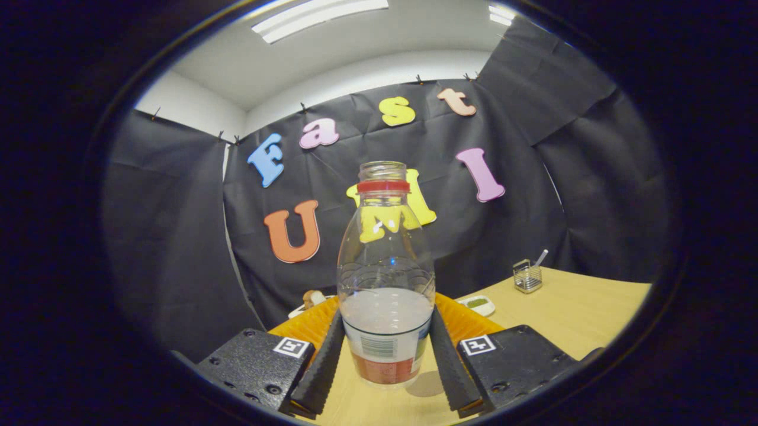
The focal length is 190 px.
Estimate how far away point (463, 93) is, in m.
0.925
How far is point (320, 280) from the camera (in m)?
0.789
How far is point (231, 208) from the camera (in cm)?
86.4
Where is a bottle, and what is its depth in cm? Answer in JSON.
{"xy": [385, 265], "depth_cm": 9.9}
